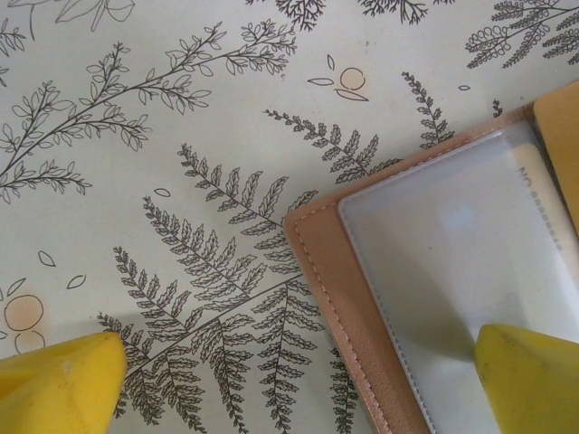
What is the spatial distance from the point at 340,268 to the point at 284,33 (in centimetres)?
7.4

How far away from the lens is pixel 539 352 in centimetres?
7.3

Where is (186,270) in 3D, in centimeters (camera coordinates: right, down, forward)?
(-3.2, 1.6, 10.8)

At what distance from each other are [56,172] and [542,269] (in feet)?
0.496

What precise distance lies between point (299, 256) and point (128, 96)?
7.4cm

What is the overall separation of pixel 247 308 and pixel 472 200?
74mm

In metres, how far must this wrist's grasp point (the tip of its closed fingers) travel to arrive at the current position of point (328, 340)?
0.014

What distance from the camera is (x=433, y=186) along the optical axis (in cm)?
10.2

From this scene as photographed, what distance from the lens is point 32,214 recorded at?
111 mm

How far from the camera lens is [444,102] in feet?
0.347

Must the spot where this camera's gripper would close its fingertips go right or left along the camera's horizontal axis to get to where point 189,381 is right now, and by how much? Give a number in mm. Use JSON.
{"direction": "left", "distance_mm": 33}

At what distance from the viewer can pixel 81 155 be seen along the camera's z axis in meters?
0.111

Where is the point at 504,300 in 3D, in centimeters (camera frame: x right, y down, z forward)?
(6.1, 2.4, 10.1)

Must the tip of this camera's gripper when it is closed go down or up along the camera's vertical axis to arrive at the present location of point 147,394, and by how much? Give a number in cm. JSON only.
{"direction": "down", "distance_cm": 2.0}

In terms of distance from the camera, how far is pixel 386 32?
10.8 cm

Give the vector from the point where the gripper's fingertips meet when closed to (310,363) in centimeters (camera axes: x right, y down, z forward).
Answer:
(0.4, 0.9, 1.1)

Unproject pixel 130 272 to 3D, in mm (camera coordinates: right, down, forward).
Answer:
(-50, 17, 109)

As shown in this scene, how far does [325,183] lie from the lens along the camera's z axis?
0.107 meters

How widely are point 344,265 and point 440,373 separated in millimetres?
42

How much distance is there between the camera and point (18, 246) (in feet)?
0.365

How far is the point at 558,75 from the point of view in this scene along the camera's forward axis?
0.104 meters
